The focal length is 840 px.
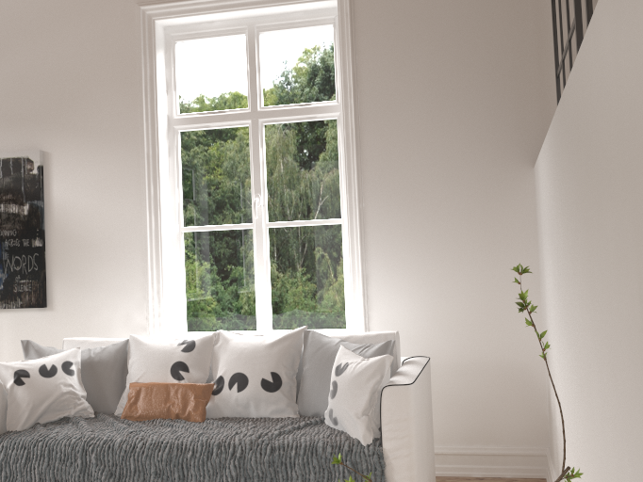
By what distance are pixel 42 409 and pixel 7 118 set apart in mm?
1965

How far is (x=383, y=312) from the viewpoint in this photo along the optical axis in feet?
14.3

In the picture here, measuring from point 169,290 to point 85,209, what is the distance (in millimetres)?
667

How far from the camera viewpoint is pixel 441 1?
170 inches

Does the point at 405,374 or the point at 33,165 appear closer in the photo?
the point at 405,374

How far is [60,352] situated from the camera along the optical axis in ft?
13.0

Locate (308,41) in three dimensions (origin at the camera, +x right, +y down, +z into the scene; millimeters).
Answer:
(-72, -1124, 4682)

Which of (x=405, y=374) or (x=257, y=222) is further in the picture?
(x=257, y=222)

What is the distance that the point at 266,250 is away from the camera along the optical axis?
185 inches

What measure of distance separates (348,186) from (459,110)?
2.29ft

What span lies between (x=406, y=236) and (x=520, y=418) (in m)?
1.07

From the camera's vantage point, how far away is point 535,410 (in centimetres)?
421

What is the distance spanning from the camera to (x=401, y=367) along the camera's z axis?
3677 millimetres

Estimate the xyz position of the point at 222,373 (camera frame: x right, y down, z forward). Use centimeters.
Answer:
(-44, 59, 376)

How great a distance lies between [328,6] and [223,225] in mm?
1359

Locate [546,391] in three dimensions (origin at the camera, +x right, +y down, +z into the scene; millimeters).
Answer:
(1112, 743, 4194)

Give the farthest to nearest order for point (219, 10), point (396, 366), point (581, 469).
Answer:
point (219, 10) > point (396, 366) > point (581, 469)

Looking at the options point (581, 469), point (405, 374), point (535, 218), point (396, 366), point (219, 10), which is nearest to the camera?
point (581, 469)

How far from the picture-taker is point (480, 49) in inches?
168

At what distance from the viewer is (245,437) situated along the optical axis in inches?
132

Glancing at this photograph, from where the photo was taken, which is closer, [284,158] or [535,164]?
[535,164]

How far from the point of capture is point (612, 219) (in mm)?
1374

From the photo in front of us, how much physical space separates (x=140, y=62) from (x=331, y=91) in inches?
43.0
